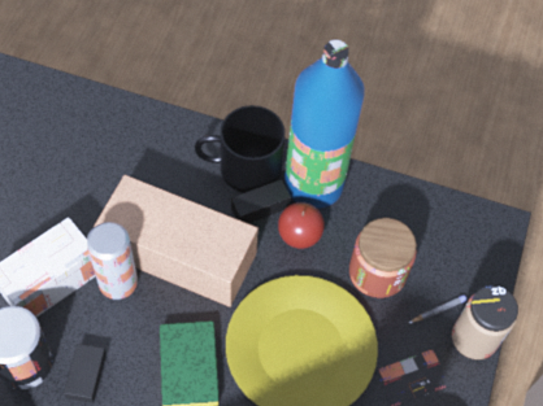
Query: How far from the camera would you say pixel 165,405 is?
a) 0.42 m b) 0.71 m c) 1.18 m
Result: c
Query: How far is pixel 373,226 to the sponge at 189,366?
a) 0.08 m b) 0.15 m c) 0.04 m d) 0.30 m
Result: d
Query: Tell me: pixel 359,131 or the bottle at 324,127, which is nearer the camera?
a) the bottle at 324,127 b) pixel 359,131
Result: a
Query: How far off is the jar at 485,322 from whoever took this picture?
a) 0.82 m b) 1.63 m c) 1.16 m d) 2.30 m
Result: c
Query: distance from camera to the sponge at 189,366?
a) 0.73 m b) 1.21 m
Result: b
